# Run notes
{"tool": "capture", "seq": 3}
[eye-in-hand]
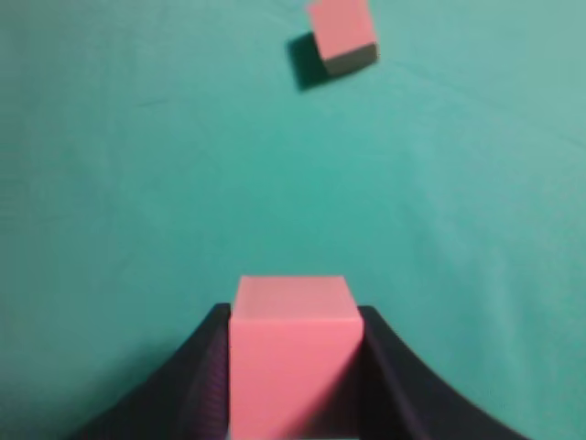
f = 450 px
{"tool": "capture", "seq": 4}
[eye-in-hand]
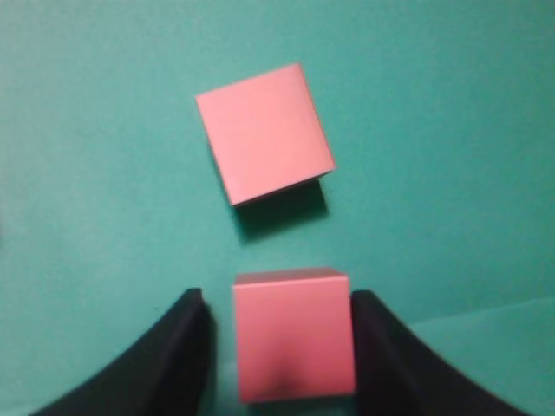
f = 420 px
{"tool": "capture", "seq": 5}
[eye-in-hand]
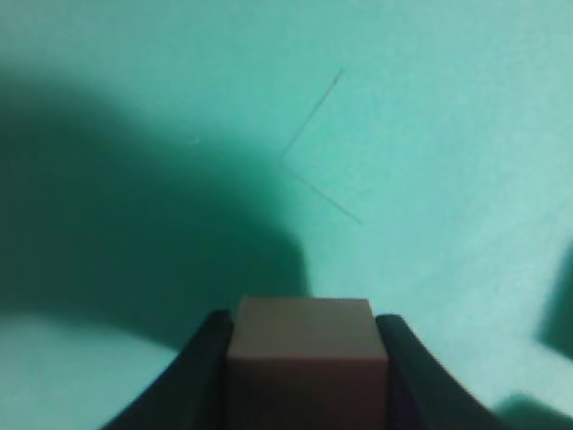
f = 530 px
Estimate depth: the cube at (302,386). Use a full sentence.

The depth of the cube at (302,386) is 10.1 cm.

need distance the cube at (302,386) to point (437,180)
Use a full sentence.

A string stretched from the cube at (302,386) to point (437,180) would measure 6.9 cm.

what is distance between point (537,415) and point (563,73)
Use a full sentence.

From point (537,415) to point (563,73) it is 9.6 cm.

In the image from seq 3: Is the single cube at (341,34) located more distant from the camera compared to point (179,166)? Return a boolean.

False

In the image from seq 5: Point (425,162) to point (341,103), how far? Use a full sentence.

The real-world distance between point (425,162) and point (341,103) is approximately 2.7 cm.

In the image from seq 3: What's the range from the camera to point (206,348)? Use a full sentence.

Looking through the camera, point (206,348) is about 9.2 cm away.

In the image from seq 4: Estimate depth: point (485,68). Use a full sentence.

The range from the camera to point (485,68) is 14.5 cm.

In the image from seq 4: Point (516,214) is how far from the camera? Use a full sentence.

The range from the camera to point (516,214) is 14.3 cm.

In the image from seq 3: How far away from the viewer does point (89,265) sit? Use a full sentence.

Point (89,265) lies at roughly 29.1 cm from the camera.

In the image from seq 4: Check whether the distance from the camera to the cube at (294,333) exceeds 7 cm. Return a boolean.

True

